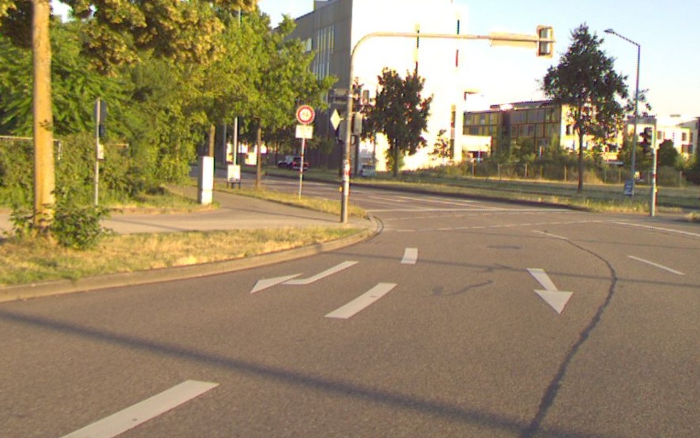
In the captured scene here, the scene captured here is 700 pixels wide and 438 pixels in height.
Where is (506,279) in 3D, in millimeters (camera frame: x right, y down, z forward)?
(2160, 800, 11982)

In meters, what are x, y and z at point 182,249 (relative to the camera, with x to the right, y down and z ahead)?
(-2.69, 0.48, 13.49)

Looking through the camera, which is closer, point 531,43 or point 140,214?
point 140,214

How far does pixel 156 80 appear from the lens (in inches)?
1204

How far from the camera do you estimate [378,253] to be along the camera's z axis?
15384 mm

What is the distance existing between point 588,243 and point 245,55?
22.3 metres

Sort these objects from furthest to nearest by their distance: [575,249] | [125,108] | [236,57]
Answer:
[236,57]
[125,108]
[575,249]

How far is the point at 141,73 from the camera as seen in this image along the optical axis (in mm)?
29960

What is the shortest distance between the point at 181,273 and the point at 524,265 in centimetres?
563

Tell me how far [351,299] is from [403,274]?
2840 mm

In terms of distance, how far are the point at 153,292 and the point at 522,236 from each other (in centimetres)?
1195

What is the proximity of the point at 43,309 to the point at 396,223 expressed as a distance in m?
16.2

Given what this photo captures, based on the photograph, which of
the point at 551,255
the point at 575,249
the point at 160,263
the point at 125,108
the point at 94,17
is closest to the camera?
the point at 160,263

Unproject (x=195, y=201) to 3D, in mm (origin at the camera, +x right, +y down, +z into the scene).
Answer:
(-4850, -551, 26356)

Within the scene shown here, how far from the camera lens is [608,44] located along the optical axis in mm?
56870

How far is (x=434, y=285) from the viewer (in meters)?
11.2

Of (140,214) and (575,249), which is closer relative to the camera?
(575,249)

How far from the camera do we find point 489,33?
84.4 ft

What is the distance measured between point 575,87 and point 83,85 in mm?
37540

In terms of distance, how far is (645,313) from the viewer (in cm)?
932

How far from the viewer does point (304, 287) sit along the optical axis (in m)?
10.6

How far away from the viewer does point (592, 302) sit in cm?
1012
